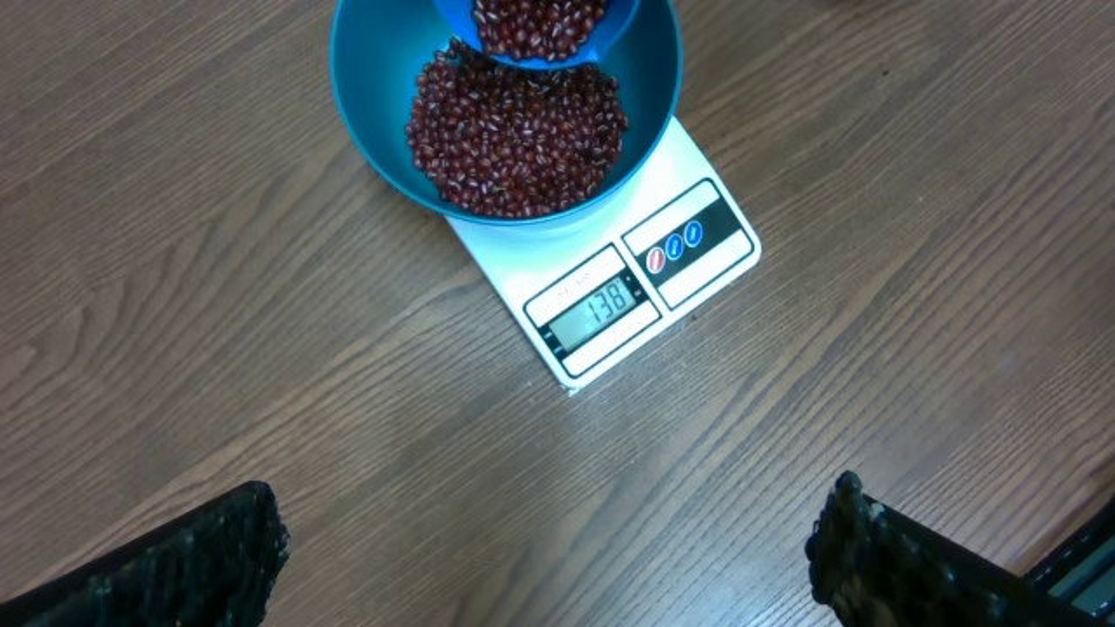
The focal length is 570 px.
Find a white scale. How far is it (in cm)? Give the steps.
Pixel: (605, 272)
Edge pixels: (510, 308), (712, 169)
Apparent size = √((712 − 510)² + (308 − 169)²) = 245 px
Actual size ≈ 15.2 cm
Depth = focal length × actual size ÷ apparent size = 570 × 15.2 ÷ 245 = 35.4 cm
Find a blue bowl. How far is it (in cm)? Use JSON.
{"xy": [389, 32], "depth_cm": 30.3}
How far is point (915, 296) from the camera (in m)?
0.372
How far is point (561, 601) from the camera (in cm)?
34.6
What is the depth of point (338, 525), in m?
0.345
